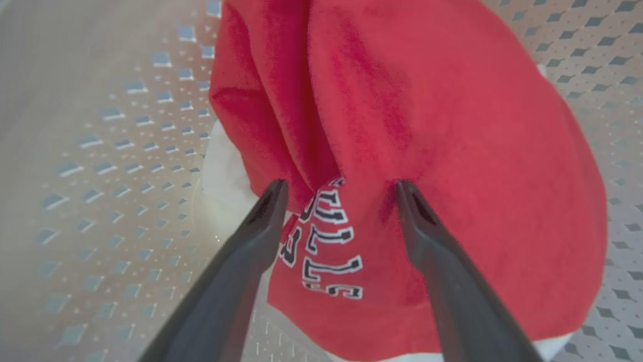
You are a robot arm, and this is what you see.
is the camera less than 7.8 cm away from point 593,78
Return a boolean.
False

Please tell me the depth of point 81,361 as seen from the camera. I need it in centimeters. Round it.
10 cm.

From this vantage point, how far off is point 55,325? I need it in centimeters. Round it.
9 cm.

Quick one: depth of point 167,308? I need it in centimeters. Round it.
14 cm.

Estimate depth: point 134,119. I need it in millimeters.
106 mm.

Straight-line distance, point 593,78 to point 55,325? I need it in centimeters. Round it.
26 cm.

